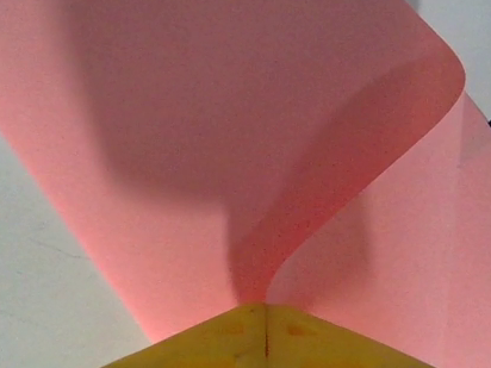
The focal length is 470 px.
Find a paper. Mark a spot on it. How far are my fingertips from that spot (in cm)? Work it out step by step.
Where the fingertips would meet: at (261, 330), depth ≈ 9.4 cm
Paper: at (238, 117), depth ≈ 11.2 cm
Ahead = object depth − fingertip depth = 11.2 − 9.4 = 1.8 cm
Right of the fingertips ≈ -0.5 cm
Down from the fingertips ≈ -4.4 cm
Distance = √(ahead² + right² + down²) = √(1.8² + (-0.5)² + (-4.4)²) = 4.8 cm
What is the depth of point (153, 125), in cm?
10.8
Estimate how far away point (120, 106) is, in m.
0.108
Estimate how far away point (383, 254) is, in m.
0.115
